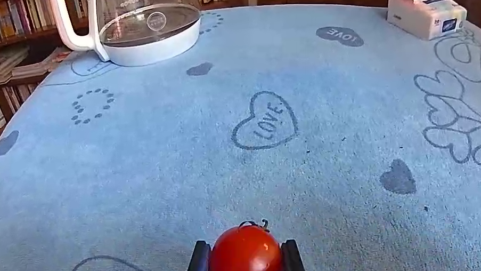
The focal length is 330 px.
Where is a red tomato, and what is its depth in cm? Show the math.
Location: (246, 263)
Edges: (209, 260), (282, 260)
Size in the image = 282 - 209 = 73 px
Physical size ≈ 2.6 cm
Depth = focal length · physical size / size in the image = 330 · 2.6 / 73 = 11.8 cm
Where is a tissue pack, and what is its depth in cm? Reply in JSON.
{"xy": [427, 15], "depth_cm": 40.9}
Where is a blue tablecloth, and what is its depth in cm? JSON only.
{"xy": [302, 135], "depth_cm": 28.0}
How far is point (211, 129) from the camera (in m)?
0.290
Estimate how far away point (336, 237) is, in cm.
20.5
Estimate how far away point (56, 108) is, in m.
0.325
